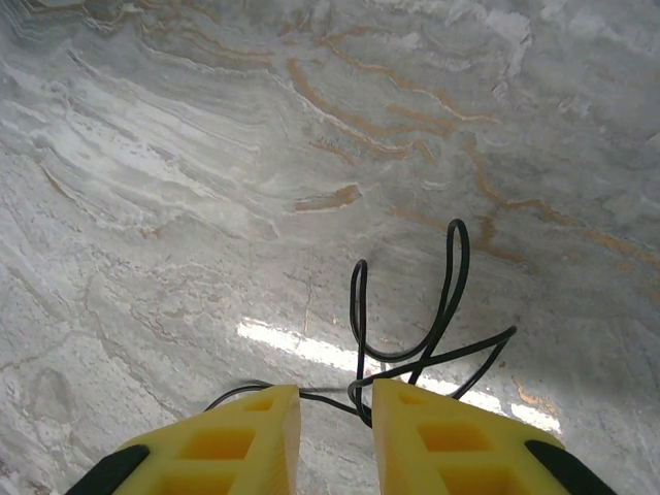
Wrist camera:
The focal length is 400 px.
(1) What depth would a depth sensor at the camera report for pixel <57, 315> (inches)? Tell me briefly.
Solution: Roughly 7.7 inches.
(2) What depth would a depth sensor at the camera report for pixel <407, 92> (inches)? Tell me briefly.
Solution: Roughly 4.9 inches.
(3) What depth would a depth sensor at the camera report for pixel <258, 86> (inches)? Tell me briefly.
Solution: Roughly 5.6 inches.
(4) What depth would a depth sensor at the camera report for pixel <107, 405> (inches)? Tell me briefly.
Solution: Roughly 7.4 inches.
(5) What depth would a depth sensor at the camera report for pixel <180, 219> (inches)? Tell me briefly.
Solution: Roughly 6.4 inches.
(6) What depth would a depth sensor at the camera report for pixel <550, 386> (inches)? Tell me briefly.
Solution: Roughly 4.6 inches.
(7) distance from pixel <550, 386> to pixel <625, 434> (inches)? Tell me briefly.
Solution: My estimate is 0.9 inches.
